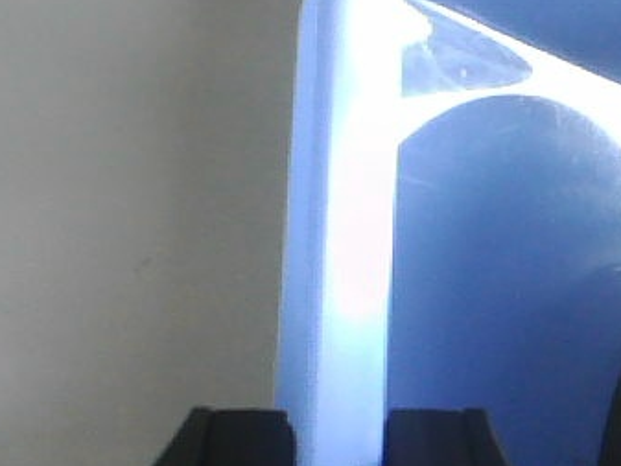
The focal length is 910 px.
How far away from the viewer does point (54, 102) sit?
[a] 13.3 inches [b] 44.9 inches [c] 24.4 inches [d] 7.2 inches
b
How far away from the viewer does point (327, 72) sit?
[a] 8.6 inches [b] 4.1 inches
b
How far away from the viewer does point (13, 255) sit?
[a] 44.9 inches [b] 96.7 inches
a
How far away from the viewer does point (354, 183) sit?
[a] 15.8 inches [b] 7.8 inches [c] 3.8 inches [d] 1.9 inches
c
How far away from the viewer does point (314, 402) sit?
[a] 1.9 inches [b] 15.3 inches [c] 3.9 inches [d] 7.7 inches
c
